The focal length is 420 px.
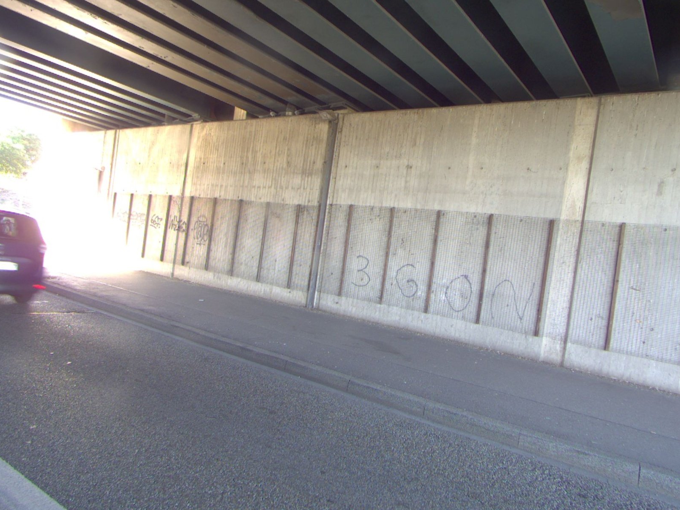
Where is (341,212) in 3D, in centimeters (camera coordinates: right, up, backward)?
(3, 94, -971)

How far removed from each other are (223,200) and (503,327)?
27.0 ft

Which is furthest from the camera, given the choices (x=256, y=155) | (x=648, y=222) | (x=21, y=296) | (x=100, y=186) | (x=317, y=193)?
(x=100, y=186)

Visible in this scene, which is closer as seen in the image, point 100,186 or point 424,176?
point 424,176

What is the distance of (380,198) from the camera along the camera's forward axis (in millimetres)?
9121

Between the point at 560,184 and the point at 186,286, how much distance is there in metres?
9.48

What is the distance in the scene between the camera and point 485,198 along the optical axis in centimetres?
783

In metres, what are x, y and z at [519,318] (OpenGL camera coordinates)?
(3.22, -1.10, -7.30)

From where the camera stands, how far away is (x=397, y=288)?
8.74 meters

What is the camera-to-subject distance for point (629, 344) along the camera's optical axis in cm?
632

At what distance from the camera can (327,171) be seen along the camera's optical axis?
32.5 ft

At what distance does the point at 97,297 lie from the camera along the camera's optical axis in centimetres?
869

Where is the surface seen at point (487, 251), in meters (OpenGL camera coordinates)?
(2.77, 0.06, -7.70)

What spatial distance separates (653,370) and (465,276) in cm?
328

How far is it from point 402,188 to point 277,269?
12.5 feet

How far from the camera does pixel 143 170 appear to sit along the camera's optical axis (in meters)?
14.4

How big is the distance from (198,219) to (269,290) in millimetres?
3507

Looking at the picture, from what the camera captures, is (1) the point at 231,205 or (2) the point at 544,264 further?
(1) the point at 231,205

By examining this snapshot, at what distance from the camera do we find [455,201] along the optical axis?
8.18 meters

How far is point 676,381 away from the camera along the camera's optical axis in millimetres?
5942

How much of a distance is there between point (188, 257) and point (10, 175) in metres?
64.9

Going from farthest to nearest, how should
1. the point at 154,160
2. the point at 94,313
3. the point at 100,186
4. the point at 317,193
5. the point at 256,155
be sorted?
the point at 100,186 > the point at 154,160 > the point at 256,155 > the point at 317,193 > the point at 94,313

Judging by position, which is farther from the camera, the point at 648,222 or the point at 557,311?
the point at 557,311
